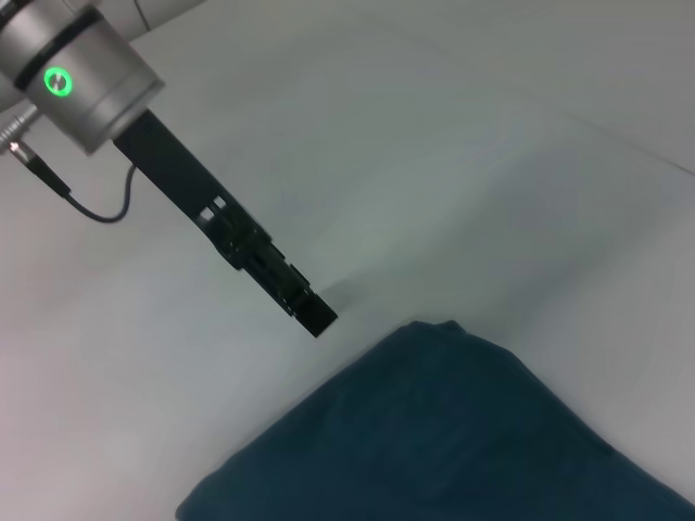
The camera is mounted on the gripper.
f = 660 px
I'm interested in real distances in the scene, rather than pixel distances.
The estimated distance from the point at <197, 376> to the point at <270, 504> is 11 cm.
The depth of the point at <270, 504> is 36 cm.
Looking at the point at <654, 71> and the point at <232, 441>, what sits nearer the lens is the point at <232, 441>.
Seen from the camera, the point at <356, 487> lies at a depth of 36 cm.
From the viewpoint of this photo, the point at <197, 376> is 44 cm away.
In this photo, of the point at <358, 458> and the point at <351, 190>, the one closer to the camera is the point at <358, 458>.
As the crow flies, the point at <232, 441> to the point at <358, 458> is 8 cm.
